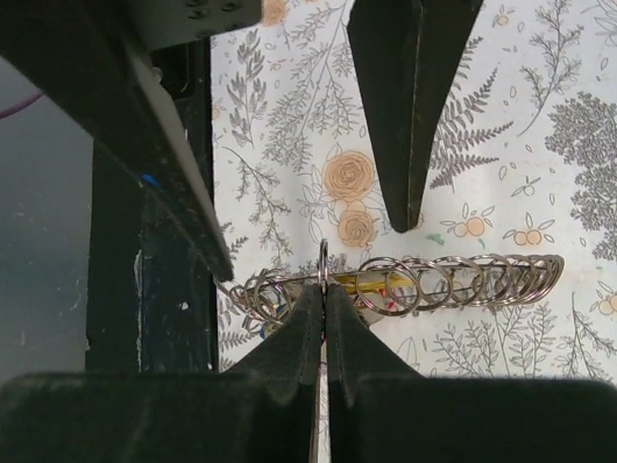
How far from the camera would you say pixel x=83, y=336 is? 39.2 centimetres
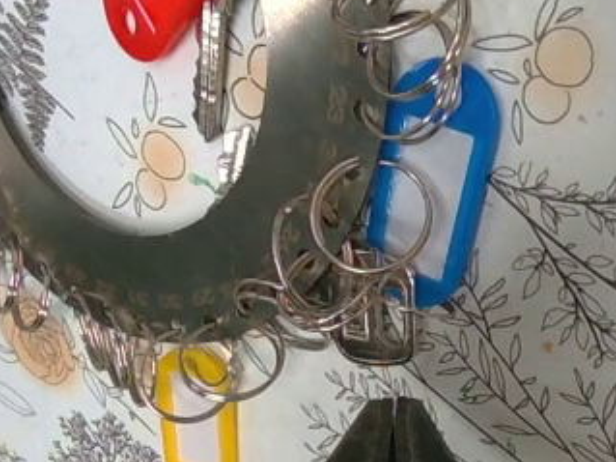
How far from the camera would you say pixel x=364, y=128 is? 14.7 centimetres
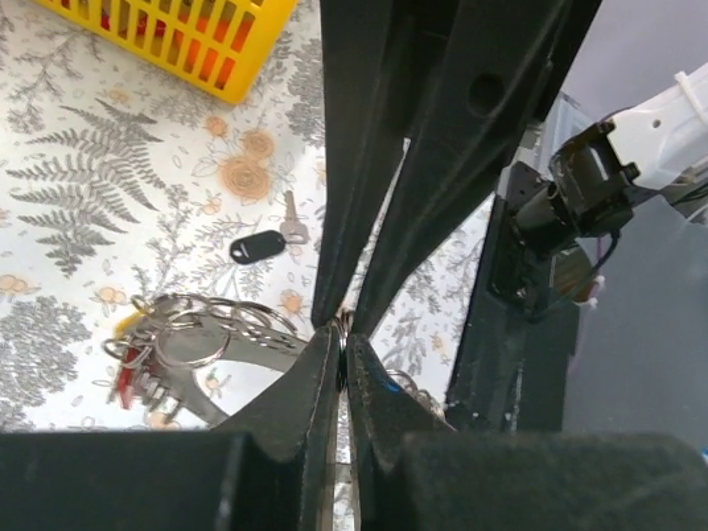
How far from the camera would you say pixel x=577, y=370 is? 51.9 centimetres
